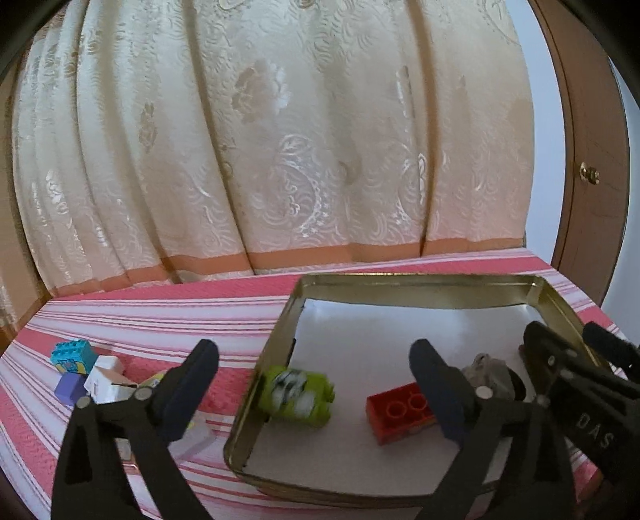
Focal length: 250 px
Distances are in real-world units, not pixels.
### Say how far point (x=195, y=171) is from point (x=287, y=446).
roughly 32.4 cm

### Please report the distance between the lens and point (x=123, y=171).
The depth is 27.2 cm.

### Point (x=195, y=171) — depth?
Approximately 28.0 cm.

